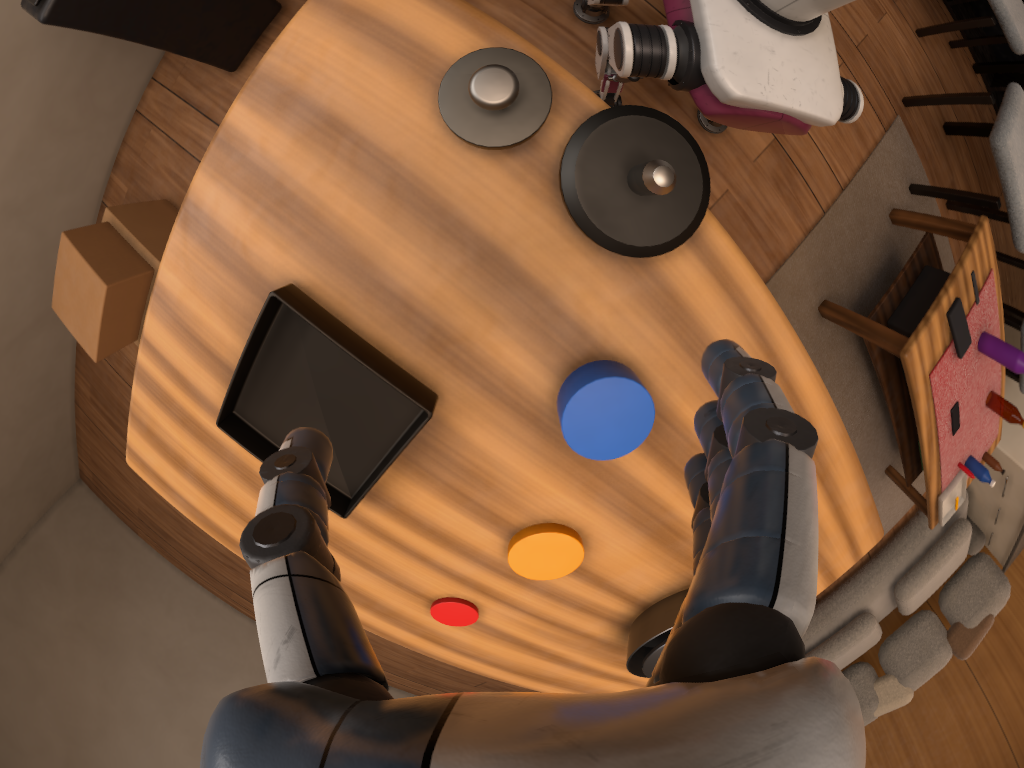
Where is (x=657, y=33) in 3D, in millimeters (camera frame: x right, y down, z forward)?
(207, -499, 379)

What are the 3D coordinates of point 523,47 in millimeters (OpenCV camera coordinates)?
(7, -210, 184)

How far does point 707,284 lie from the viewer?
0.25 meters

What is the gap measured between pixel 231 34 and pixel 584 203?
1.22 m

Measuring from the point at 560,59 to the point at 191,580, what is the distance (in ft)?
10.39

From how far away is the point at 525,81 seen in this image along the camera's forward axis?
18.5cm

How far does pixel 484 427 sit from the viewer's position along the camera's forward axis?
29.7cm

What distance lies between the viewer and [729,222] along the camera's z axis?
37.53 inches

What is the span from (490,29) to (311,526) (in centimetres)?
27.6

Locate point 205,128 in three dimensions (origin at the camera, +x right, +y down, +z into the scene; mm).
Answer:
(-955, -796, 785)

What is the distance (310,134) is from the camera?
0.20m

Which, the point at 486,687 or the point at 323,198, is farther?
the point at 486,687

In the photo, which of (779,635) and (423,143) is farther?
(423,143)

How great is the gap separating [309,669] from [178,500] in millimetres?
482

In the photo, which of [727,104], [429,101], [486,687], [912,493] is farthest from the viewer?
[486,687]

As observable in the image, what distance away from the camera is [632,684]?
0.53 meters

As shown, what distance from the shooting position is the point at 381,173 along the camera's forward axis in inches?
8.60

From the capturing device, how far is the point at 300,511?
0.287ft

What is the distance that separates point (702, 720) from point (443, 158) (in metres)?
0.26

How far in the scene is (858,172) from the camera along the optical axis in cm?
82.8

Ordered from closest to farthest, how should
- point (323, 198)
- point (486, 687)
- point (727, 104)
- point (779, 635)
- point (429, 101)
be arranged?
point (779, 635), point (429, 101), point (323, 198), point (727, 104), point (486, 687)

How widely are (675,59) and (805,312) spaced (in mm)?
1011

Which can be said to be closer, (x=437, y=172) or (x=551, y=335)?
(x=437, y=172)
